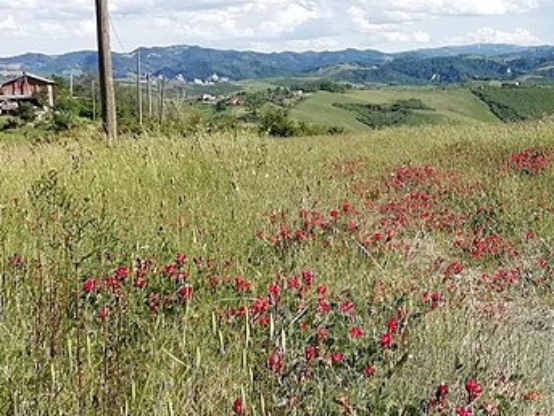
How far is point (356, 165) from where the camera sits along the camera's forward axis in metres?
11.6

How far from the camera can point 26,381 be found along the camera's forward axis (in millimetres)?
3002

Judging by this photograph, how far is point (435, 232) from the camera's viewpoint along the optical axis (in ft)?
24.9

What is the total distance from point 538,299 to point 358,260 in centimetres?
157

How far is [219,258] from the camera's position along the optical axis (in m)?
5.42

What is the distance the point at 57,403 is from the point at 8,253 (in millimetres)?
2391

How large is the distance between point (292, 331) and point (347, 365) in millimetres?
342

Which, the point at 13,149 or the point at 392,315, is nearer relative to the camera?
the point at 392,315

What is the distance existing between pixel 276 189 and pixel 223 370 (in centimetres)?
509

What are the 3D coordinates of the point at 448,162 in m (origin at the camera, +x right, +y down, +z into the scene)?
(2.98, -0.78, 11.55)

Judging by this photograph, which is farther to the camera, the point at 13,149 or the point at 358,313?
the point at 13,149

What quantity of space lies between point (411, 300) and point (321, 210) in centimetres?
283

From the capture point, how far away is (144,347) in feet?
11.6

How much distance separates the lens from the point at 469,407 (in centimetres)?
304

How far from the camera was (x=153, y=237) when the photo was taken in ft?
19.0

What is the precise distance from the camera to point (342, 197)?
8.63 metres

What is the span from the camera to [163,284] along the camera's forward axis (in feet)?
14.5

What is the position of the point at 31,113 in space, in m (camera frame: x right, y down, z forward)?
(-15.31, -6.23, 46.59)

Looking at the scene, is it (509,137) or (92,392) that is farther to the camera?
(509,137)

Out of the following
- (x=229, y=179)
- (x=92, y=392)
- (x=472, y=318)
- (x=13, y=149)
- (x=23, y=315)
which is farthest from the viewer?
(x=13, y=149)

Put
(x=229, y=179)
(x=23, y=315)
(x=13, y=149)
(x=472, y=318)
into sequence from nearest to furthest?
1. (x=23, y=315)
2. (x=472, y=318)
3. (x=229, y=179)
4. (x=13, y=149)

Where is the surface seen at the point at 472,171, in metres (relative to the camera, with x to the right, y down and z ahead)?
(3.11, -0.55, 10.55)

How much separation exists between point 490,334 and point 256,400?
1.92 meters
